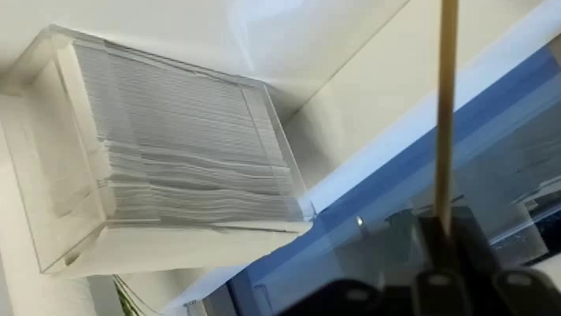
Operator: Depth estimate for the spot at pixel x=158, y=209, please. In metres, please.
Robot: approximately 0.49 m
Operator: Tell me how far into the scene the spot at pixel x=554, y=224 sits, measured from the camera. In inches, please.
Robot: approximately 40 in
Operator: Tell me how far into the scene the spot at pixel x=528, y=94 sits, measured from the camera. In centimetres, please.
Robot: approximately 78 cm
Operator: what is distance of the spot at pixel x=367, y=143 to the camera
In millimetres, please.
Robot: approximately 724 mm
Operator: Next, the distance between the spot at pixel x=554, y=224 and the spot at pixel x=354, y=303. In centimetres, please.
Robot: approximately 103 cm
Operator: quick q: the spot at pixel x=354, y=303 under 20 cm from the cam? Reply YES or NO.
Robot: YES
